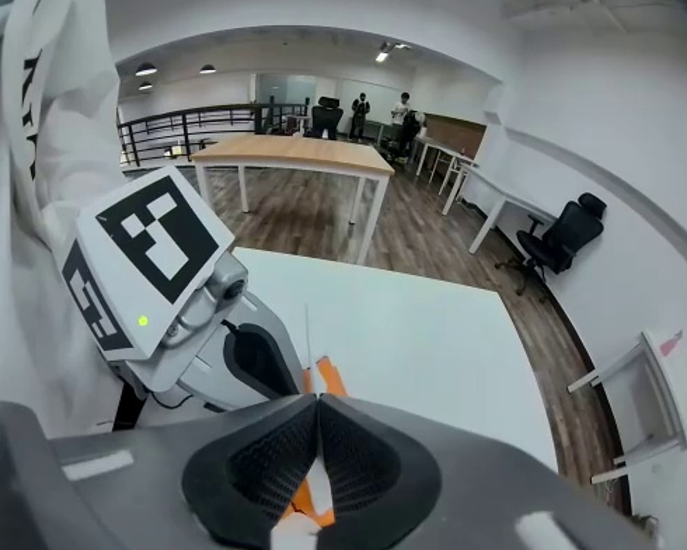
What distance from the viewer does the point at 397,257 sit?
173.8 centimetres

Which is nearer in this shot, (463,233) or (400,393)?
(400,393)

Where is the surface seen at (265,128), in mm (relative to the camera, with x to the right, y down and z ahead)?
(-1272, -2551, 3134)

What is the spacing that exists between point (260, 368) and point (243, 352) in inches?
0.84

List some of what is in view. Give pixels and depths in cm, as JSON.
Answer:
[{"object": "box", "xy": [328, 373], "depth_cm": 18.2}]

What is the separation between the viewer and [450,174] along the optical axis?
3.672 meters

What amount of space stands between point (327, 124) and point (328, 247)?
7.775ft

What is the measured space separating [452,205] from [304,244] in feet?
8.306

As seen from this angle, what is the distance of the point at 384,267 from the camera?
63.28 inches

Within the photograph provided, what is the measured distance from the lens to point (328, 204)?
2.239 m

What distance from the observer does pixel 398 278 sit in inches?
16.52

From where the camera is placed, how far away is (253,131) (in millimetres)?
3044

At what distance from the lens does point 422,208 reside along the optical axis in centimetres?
267.3

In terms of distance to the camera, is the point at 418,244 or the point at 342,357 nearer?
the point at 342,357

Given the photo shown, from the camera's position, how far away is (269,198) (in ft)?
7.151

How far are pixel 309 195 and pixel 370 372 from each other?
92.68 inches

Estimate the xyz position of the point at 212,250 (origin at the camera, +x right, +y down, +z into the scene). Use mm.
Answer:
(-78, -16, 113)

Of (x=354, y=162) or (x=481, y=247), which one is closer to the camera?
(x=354, y=162)
